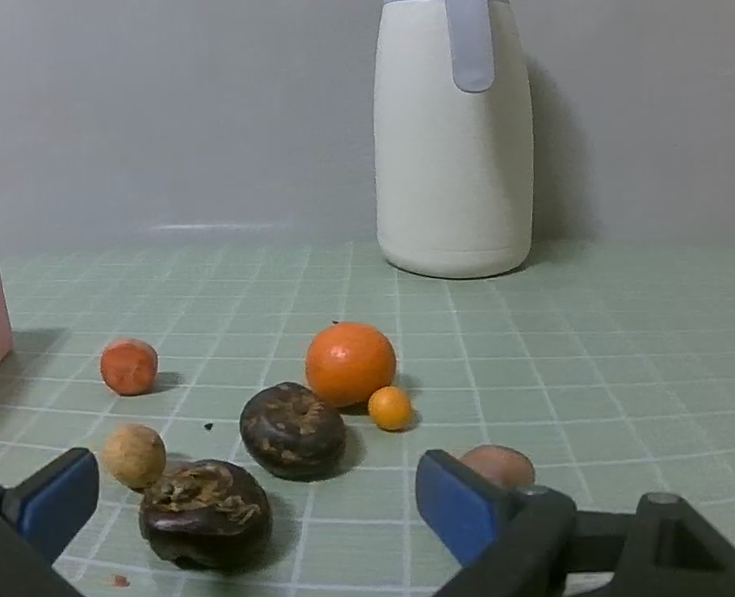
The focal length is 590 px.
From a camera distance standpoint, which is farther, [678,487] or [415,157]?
[415,157]

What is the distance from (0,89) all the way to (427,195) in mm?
492

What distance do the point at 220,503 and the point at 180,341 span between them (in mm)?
198

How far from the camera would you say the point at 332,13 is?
0.524m

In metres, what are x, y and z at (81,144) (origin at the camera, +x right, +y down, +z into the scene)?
(-0.299, -0.169, 0.575)

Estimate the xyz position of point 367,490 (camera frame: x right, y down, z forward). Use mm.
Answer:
(1, 76, 231)

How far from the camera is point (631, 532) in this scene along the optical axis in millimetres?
80

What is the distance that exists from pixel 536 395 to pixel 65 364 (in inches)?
10.76

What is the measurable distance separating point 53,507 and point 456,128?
1.255 ft

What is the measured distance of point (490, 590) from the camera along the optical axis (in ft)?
0.217

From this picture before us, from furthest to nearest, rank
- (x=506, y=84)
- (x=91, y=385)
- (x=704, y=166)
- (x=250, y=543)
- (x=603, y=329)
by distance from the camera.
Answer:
(x=704, y=166)
(x=506, y=84)
(x=603, y=329)
(x=91, y=385)
(x=250, y=543)

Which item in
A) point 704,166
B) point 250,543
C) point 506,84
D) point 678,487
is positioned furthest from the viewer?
point 704,166

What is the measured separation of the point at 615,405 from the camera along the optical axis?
0.286m

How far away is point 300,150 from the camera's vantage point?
0.570 m

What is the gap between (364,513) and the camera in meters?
0.218

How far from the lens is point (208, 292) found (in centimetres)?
44.7

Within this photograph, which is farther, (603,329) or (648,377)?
(603,329)

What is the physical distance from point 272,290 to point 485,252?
0.165m

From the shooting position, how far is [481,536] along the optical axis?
10.2cm

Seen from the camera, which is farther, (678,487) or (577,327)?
(577,327)

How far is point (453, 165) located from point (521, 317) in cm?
12.1

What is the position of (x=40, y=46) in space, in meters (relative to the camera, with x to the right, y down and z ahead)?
(-0.342, -0.280, 0.539)

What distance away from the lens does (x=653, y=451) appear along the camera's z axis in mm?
248
